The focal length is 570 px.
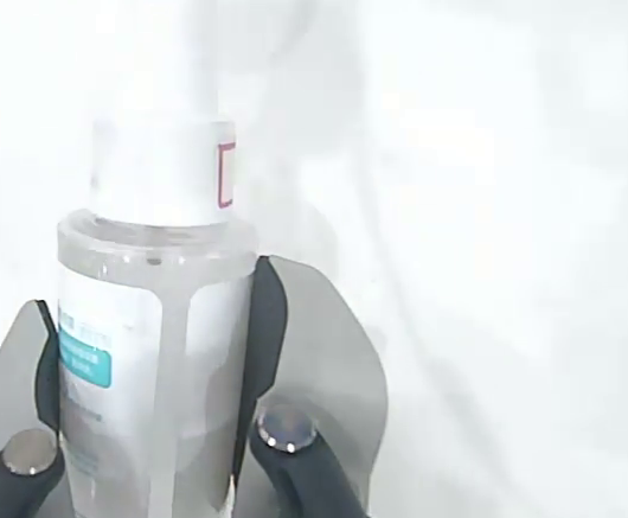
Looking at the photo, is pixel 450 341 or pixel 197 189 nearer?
pixel 197 189

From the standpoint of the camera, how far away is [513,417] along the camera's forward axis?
184 millimetres

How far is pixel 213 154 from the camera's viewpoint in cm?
9.4

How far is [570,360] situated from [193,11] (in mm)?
143

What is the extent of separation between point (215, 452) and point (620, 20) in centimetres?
14.7

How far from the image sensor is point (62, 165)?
184 mm

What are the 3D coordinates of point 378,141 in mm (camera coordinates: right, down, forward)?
(18, -31, 173)

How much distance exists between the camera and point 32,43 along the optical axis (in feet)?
0.576

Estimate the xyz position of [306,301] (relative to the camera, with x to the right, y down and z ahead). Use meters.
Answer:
(-0.002, 0.009, 0.102)

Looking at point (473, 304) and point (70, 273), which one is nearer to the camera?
point (70, 273)

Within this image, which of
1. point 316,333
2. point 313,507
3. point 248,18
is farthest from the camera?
point 248,18

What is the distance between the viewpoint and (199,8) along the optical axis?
0.300 feet

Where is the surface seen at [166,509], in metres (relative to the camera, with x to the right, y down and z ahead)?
(-0.027, 0.047, 0.101)

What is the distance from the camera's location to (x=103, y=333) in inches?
3.53

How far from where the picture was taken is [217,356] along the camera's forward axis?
0.097m

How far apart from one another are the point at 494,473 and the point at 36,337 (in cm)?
14.6

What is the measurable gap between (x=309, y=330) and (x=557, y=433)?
0.118 metres

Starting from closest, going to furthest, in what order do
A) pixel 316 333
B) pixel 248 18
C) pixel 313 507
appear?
pixel 313 507
pixel 316 333
pixel 248 18

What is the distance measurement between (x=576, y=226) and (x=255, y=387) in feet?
0.370

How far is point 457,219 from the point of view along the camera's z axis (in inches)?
6.92

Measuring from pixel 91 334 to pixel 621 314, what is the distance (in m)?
0.146

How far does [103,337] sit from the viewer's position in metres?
0.090

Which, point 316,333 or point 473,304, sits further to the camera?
point 473,304
